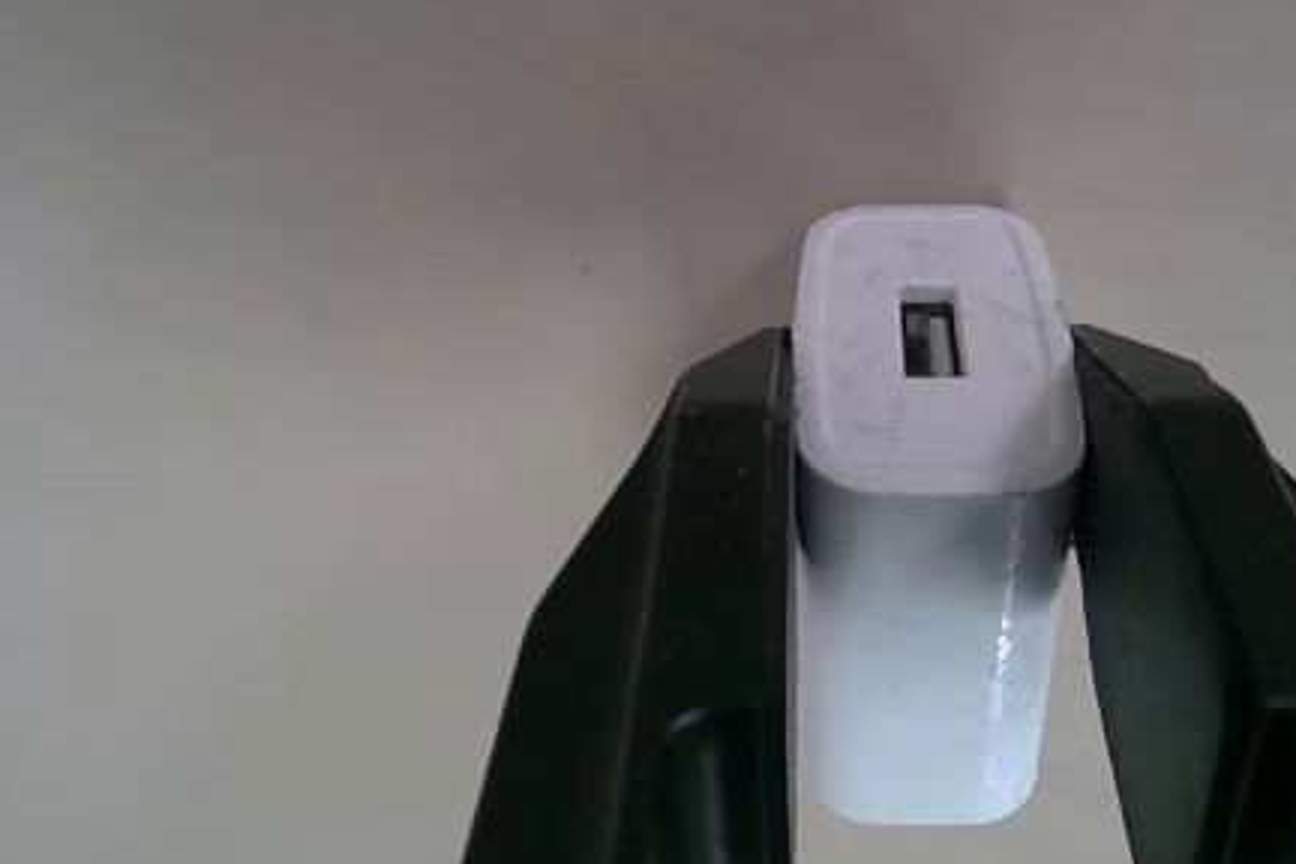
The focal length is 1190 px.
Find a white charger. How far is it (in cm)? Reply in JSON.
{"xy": [937, 460], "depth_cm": 8.7}
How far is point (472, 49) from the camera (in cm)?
10.5
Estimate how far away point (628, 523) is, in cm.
7.3
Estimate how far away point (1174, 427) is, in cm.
7.8
